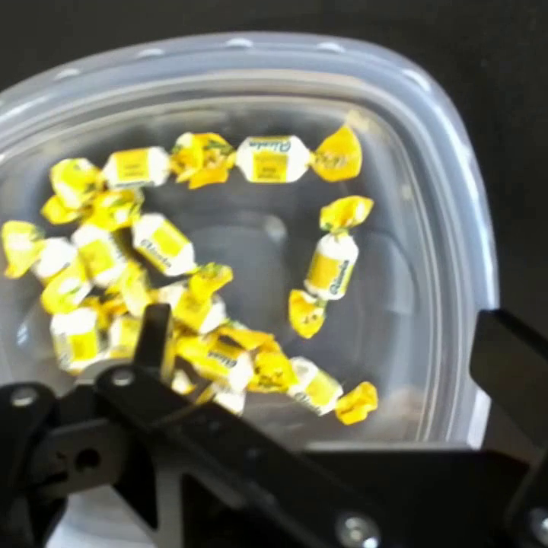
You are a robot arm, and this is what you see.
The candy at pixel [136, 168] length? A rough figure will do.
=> 3 centimeters
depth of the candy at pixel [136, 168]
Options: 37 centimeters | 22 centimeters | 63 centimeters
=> 22 centimeters
